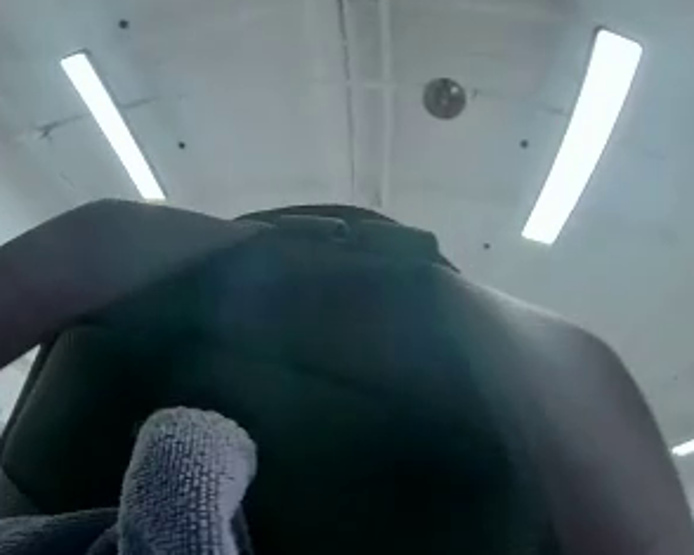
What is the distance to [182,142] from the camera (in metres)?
2.899

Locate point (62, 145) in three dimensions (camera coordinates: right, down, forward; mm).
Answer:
(-2385, -1417, 2652)

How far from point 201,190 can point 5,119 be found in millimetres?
1942

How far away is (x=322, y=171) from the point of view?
3.112 m

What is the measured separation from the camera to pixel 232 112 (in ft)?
8.937

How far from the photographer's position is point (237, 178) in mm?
3193

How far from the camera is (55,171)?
2.856m

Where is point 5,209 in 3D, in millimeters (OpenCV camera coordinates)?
(-2899, -886, 2358)

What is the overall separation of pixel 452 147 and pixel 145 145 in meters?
2.445

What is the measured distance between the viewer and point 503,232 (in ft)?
11.253

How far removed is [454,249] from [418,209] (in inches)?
22.34

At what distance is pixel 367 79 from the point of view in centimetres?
244.9

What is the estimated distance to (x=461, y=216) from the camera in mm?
3384

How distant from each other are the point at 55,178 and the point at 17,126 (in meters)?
0.660

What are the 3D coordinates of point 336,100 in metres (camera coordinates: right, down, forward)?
(-0.014, -1.196, 2.544)

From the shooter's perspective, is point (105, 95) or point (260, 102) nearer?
point (105, 95)

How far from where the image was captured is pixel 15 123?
2360 mm

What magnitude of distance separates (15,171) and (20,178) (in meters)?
0.083
